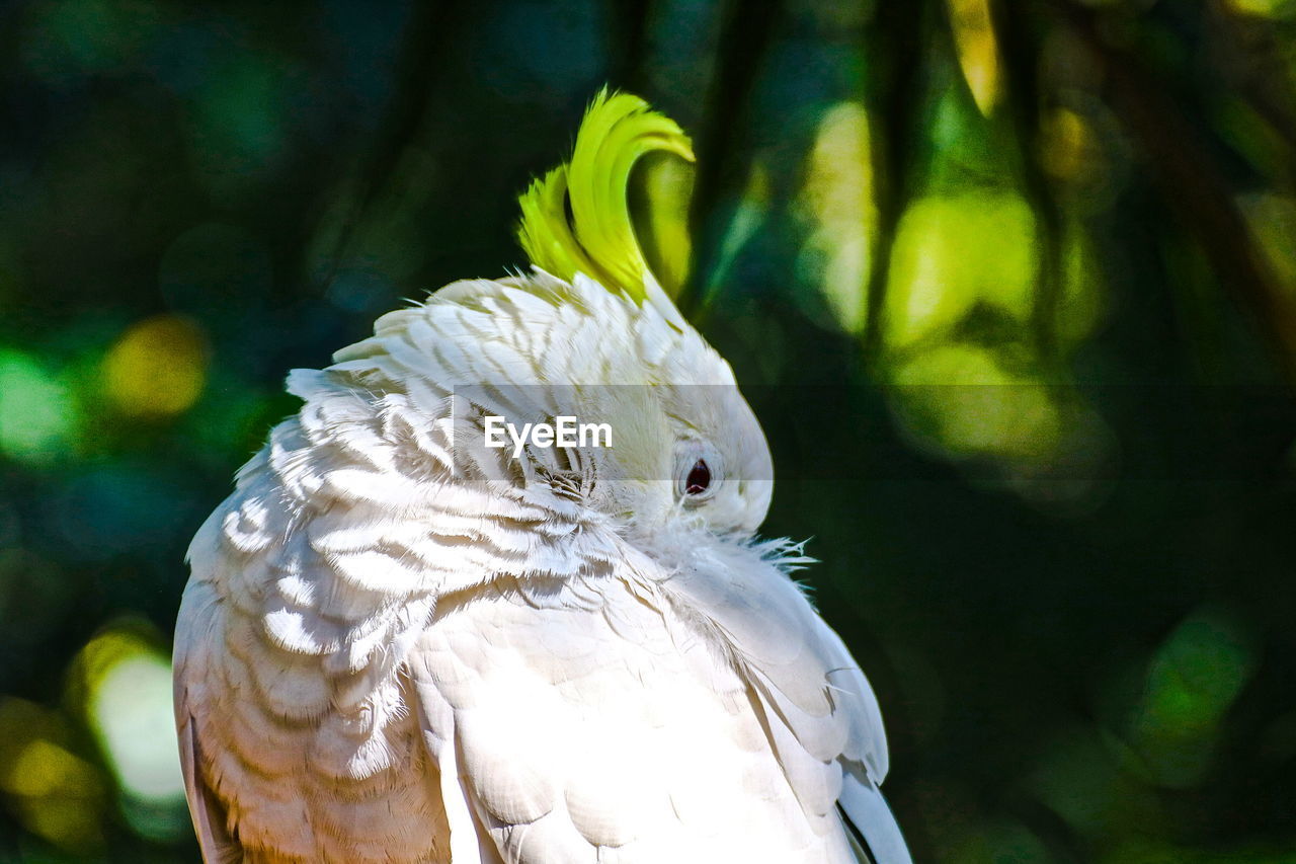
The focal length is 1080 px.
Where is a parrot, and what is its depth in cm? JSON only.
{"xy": [521, 586], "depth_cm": 32.7}
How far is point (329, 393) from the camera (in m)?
0.35
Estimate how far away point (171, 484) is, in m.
0.44
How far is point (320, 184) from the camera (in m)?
0.44
